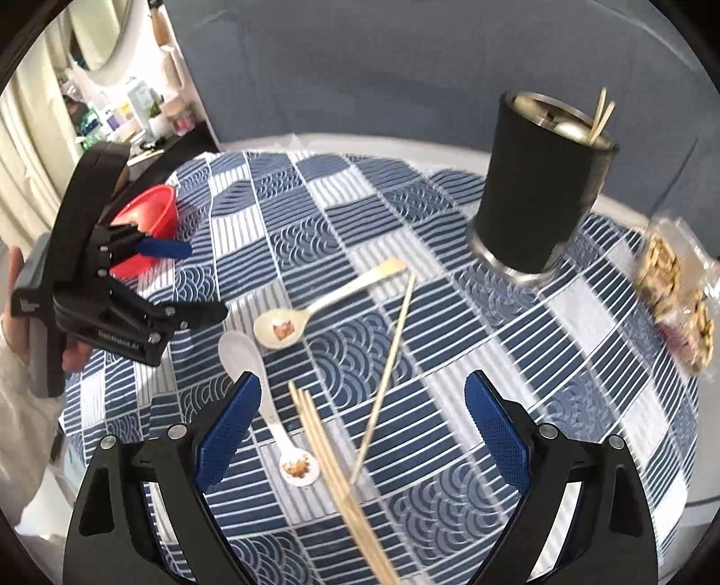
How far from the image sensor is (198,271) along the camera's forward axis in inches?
11.96

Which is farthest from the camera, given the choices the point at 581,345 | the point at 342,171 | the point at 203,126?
the point at 203,126

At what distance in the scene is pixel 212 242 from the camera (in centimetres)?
32.6

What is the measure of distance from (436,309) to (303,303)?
0.12 metres

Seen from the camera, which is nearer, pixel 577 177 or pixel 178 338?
pixel 577 177

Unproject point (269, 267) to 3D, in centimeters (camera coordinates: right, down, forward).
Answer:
(-9.8, -3.4, 29.2)

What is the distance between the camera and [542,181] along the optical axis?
0.515ft

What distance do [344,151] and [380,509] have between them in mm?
479

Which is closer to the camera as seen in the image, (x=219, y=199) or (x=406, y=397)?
(x=406, y=397)

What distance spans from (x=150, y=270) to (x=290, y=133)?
361 millimetres

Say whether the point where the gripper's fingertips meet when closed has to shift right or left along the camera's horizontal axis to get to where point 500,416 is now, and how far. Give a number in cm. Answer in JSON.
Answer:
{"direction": "right", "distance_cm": 4.8}

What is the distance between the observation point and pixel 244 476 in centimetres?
18.1

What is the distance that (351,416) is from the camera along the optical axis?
0.668 feet

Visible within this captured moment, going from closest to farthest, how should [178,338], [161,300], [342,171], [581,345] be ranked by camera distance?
[581,345] < [178,338] < [161,300] < [342,171]

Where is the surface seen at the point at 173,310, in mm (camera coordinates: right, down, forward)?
(-114, 7, 142)

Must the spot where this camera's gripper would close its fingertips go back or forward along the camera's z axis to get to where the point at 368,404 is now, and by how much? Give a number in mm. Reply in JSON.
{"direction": "forward", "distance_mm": 78}

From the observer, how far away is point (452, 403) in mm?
199

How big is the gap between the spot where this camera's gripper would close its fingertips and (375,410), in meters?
0.09

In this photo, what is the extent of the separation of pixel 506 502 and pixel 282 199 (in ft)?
1.39

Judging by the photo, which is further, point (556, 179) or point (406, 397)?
point (406, 397)

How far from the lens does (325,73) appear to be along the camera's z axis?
0.33 metres

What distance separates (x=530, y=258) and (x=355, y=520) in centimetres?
26.7

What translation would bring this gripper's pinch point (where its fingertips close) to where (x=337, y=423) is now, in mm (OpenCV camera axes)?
(-18, 61, 72)

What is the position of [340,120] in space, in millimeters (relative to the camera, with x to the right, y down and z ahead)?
(-33, -309, 408)

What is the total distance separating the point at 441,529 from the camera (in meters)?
0.15

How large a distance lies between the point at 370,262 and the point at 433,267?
0.211 feet

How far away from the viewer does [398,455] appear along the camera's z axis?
0.18 metres
